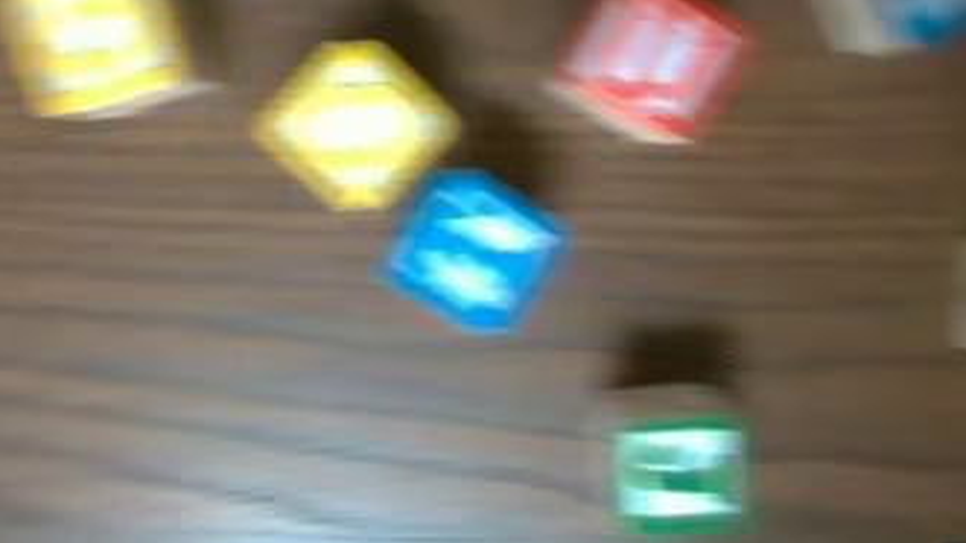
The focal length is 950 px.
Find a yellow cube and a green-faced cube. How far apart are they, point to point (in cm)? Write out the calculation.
Yellow cube: pixel (89, 21), depth ≈ 21.9 cm
Green-faced cube: pixel (678, 433), depth ≈ 23.1 cm
Offset in the image plane ≈ 17.0 cm
Depth offset = 23.1 − 21.9 = 1.2 cm
Distance = √(offset in the image plane² + depth offset²) = √(17.0² + 1.2²) = 17.0 cm
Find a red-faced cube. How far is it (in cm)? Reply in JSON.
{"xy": [652, 62], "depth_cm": 21.8}
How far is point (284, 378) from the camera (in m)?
0.26
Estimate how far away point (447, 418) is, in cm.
26.4
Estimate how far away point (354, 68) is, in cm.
22.0
